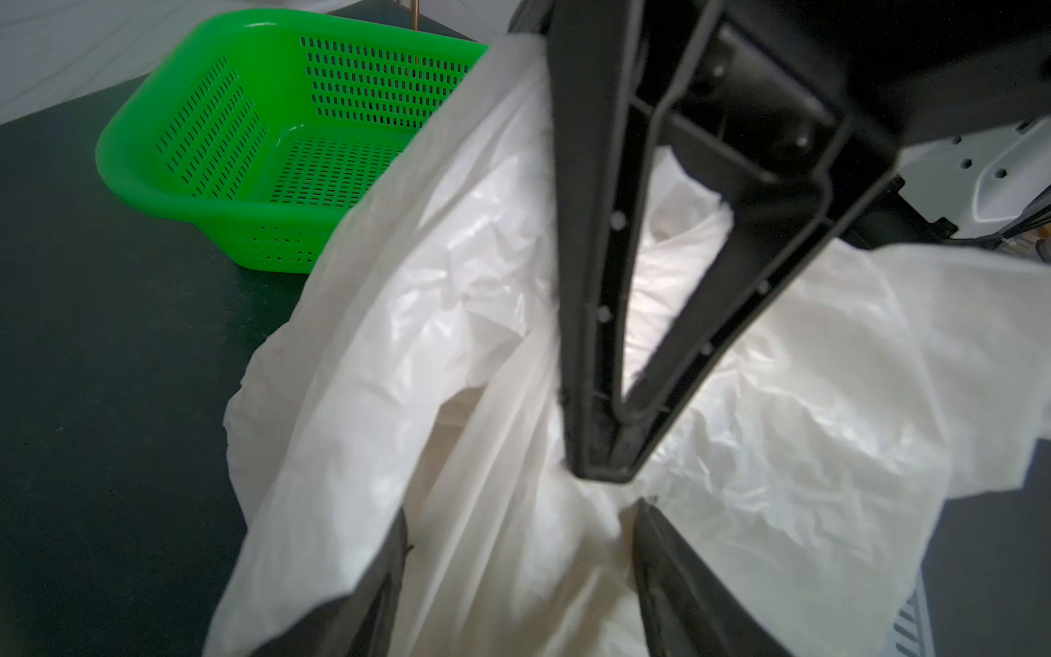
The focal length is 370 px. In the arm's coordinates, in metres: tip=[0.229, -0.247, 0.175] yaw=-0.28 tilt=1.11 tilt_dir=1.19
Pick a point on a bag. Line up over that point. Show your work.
Bag: at (801, 473)
Going straight down, the gripper lands at: (470, 571)
Error right in the picture ≈ 0.062 m
Error up in the picture ≈ 0.008 m
Picture right, in the arm's axes = (cos(yaw), sin(yaw)) = (cos(-0.28), sin(-0.28)) = (0.961, -0.276)
Picture up, in the arm's axes = (-sin(yaw), cos(yaw)) = (0.276, 0.961)
Move = error right × picture right + error up × picture up = 0.062 × (0.961, -0.276) + 0.008 × (0.276, 0.961) = (0.062, -0.009) m
Goal = tip + move = (0.229, -0.247) + (0.062, -0.009) = (0.291, -0.256) m
Distance to move = √(0.062² + (-0.009)²) = 0.063 m
Already lined up (within 0.02 m)? 0.063 ≥ 0.02, so no
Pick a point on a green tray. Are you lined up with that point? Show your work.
Green tray: at (260, 131)
Going straight down, the gripper lands at: (470, 571)
Error right in the picture ≈ -0.225 m
Error up in the picture ≈ 0.327 m
Picture right, in the arm's axes = (cos(yaw), sin(yaw)) = (cos(-0.28), sin(-0.28)) = (0.961, -0.276)
Picture up, in the arm's axes = (-sin(yaw), cos(yaw)) = (0.276, 0.961)
Move = error right × picture right + error up × picture up = -0.225 × (0.961, -0.276) + 0.327 × (0.276, 0.961) = (-0.126, 0.376) m
Goal = tip + move = (0.229, -0.247) + (-0.126, 0.376) = (0.103, 0.129) m
Distance to move = √((-0.126)² + 0.376²) = 0.397 m
Lined up (within 0.02 m)? 0.397 ≥ 0.02, so no
